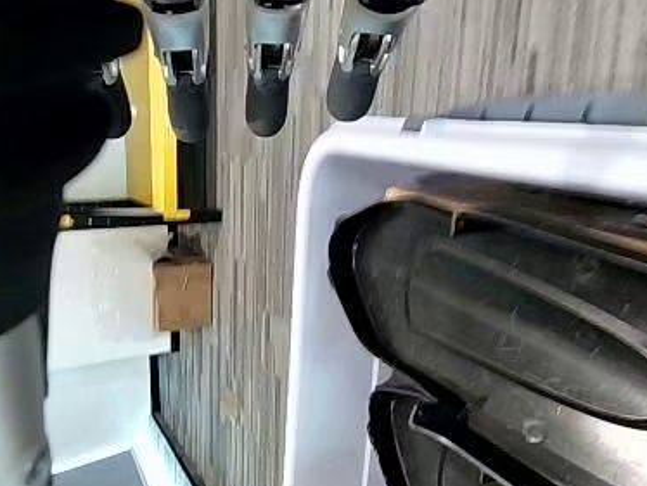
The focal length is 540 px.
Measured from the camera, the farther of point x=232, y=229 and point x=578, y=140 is point x=232, y=229.
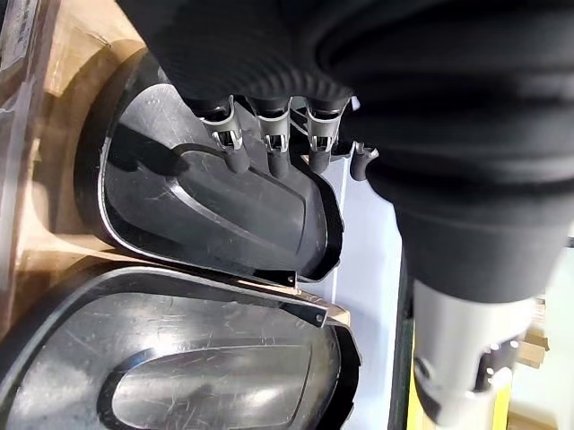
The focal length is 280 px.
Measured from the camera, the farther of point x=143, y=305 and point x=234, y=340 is point x=234, y=340.
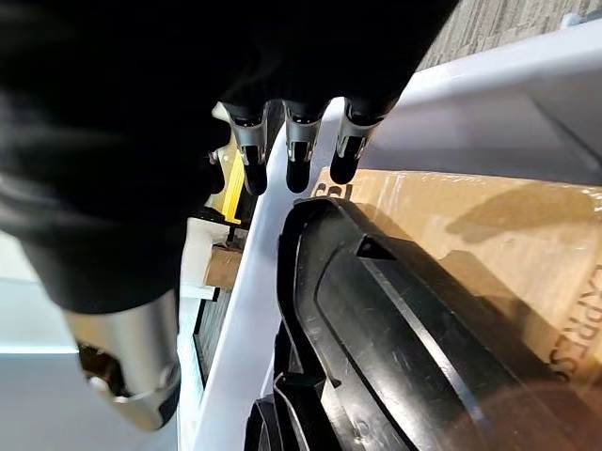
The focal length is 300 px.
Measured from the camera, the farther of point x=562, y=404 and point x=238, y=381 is point x=238, y=381.
